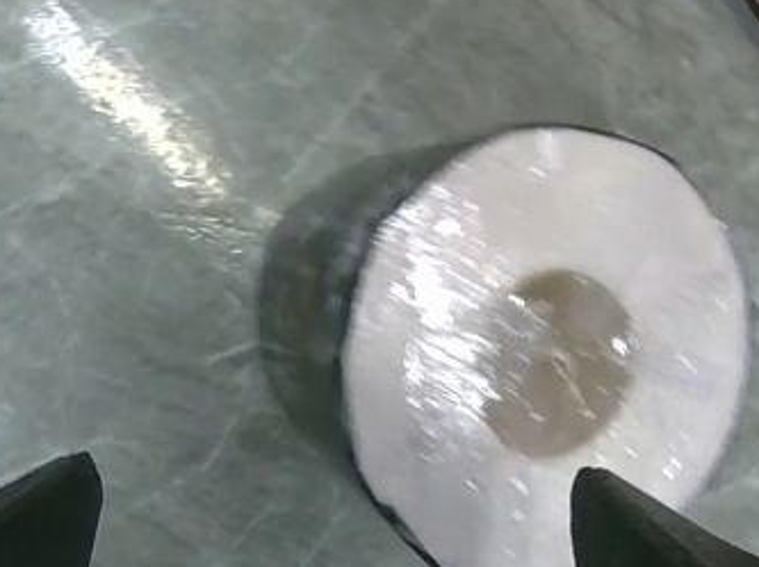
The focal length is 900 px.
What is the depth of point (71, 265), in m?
0.261
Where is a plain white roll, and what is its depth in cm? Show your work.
Location: (548, 319)
Endpoints: (359, 464), (724, 235)
Span in the image = sqrt((724 - 359)^2 + (464 - 235)^2) = 431 px
Actual span: about 9.5 cm
Distance from the camera = focal length * actual span / span in the image = 900 * 9.5 / 431 = 19.8 cm
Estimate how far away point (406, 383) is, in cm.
18.4
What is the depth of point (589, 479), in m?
0.140
